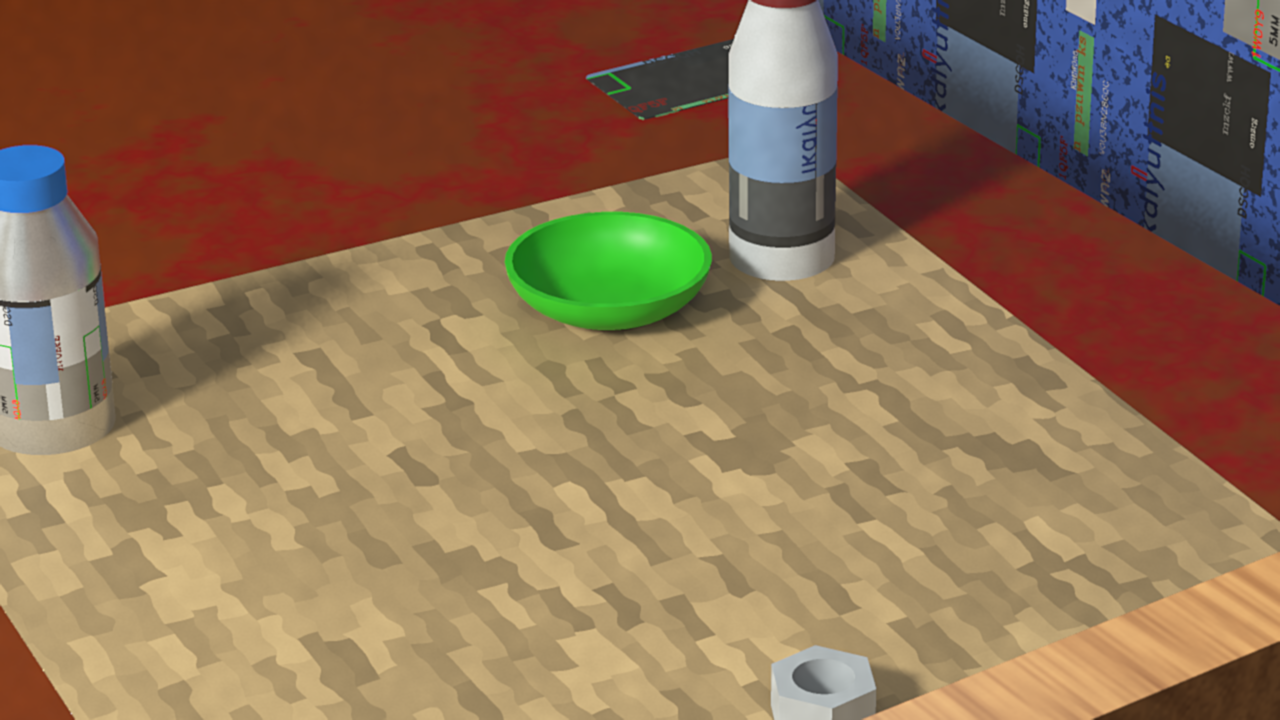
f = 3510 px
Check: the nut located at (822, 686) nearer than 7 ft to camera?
Yes
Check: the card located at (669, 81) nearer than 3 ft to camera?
No
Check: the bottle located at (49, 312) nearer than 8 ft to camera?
Yes
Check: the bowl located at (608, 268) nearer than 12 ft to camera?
Yes
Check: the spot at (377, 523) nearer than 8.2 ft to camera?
Yes
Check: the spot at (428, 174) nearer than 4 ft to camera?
No
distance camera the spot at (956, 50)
About 6.9 ft
